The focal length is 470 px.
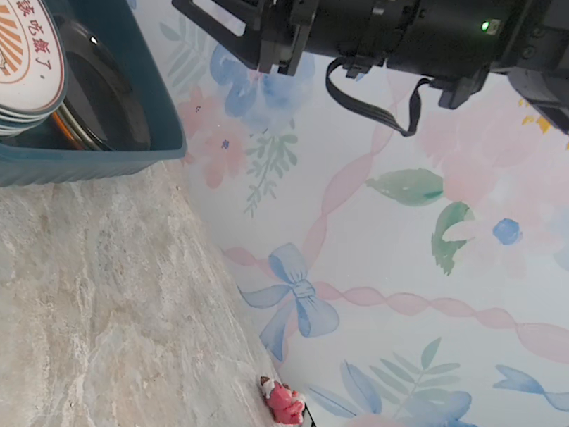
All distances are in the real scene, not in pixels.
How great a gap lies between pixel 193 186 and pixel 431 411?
47.0 cm

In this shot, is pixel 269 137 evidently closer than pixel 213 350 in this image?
No

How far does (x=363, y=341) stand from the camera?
0.753 metres

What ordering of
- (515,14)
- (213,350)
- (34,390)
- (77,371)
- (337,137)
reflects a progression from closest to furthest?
(34,390)
(77,371)
(515,14)
(213,350)
(337,137)

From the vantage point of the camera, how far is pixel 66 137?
393 mm

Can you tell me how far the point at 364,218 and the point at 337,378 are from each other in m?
0.231

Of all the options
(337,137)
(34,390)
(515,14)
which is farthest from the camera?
(337,137)

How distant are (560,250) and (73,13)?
25.30 inches

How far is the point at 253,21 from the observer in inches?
12.35

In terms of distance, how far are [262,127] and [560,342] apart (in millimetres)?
465

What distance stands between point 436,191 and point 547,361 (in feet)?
0.815

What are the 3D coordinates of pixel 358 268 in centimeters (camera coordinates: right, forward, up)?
(9.6, 74.4, -7.8)

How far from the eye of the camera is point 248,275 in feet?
2.511

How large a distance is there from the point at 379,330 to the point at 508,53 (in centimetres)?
48.0

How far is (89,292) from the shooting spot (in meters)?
0.360

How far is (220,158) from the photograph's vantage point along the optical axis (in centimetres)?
75.6

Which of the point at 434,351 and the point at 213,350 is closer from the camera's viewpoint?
the point at 213,350

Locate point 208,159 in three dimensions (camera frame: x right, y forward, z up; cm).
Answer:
(-12.1, 75.9, 7.8)

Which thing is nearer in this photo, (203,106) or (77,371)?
(77,371)

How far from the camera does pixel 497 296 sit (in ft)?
2.380

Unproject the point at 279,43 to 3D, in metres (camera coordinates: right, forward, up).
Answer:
(-0.008, 0.336, 0.100)

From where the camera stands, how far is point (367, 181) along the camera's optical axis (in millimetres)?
734

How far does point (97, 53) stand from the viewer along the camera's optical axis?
1.590 ft
